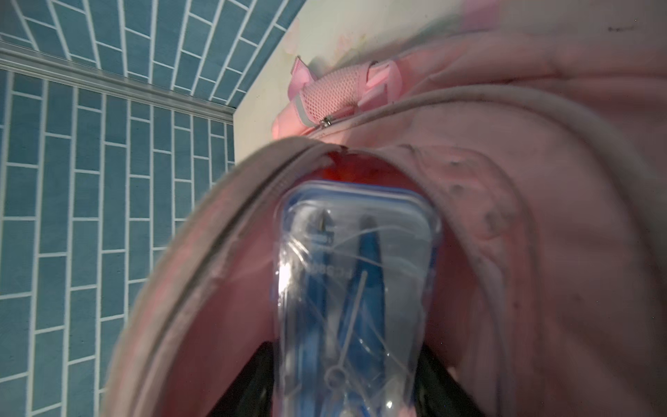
* **gripper-frame offset to the grey reflective strip at pixel <306, 122>:** left: 3 cm, up: 6 cm, forward: 20 cm
